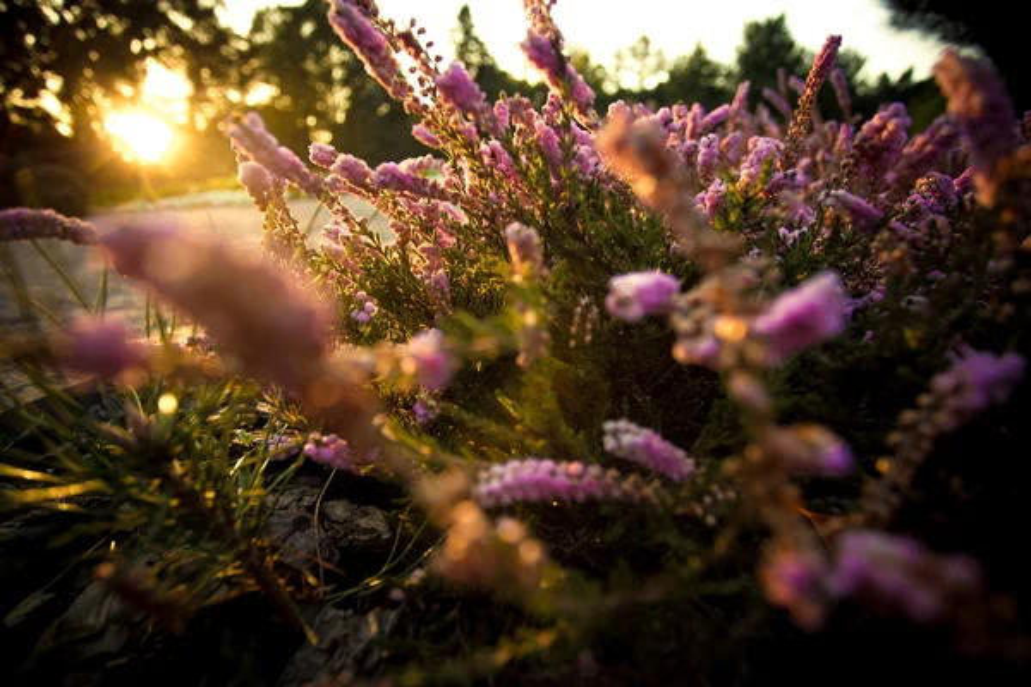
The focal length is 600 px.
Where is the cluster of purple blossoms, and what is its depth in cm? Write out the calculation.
Position in the image: (872, 579)
Opposite edges: (760, 577), (982, 579)
Size in the image = √((982 - 760)² + (579 - 577)²) = 222 px
Actual size ≈ 4.4 cm
Distance = focal length · actual size / size in the image = 600 · 4.4 / 222 = 11.9 cm
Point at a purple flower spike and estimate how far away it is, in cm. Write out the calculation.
Position in the image: (805, 316)
Opposite edges: (768, 340), (844, 287)
Size in the image = √((844 - 768)² + (340 - 287)²) = 93 px
Actual size ≈ 2.1 cm
Distance = focal length · actual size / size in the image = 600 · 2.1 / 93 = 13.5 cm
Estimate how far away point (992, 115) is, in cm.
17.3
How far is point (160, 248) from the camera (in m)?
0.148
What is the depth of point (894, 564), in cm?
11.6
